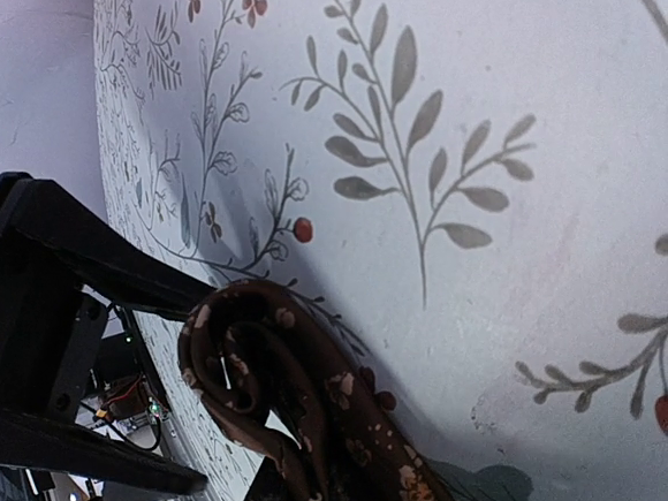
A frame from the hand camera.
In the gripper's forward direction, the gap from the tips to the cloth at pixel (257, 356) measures 0.3 inches.
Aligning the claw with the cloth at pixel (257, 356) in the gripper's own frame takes 0.5 inches to the left and 1.1 inches up.
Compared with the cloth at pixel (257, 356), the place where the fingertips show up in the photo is lower.
